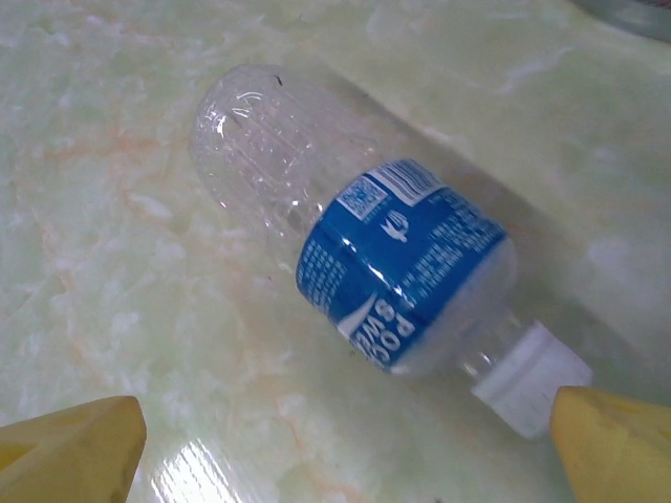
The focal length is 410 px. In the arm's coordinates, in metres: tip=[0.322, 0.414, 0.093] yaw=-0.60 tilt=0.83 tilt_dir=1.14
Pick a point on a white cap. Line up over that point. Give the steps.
White cap: at (529, 380)
Spot straight below the gripper: (381, 412)
Gap right in the picture ≈ 0.047 m
Gap up in the picture ≈ 0.007 m
Picture right, in the arm's axes = (cos(yaw), sin(yaw)) = (cos(-0.60), sin(-0.60)) = (0.825, -0.565)
Picture up, in the arm's axes = (-sin(yaw), cos(yaw)) = (0.565, 0.825)
Move = gap right × picture right + gap up × picture up = 0.047 × (0.825, -0.565) + 0.007 × (0.565, 0.825) = (0.043, -0.021) m
Goal = tip + move = (0.322, 0.414) + (0.043, -0.021) = (0.365, 0.393) m
Distance to move = √(0.043² + (-0.021)²) = 0.048 m
Lined up before the move (within 0.02 m)? 0.048 ≥ 0.02, so no
